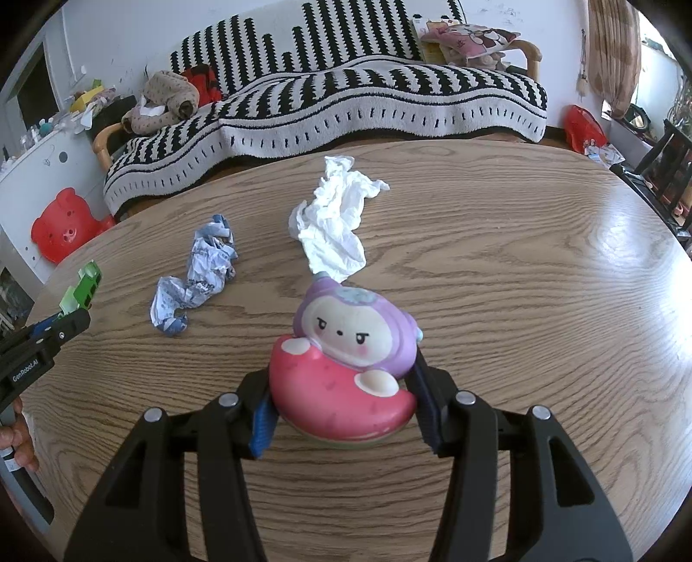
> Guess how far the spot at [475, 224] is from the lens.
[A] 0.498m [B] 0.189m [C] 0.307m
B
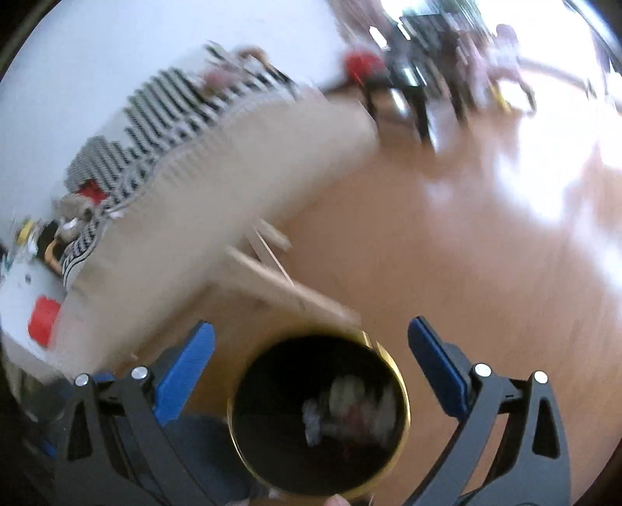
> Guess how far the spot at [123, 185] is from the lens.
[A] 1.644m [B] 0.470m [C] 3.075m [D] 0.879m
D
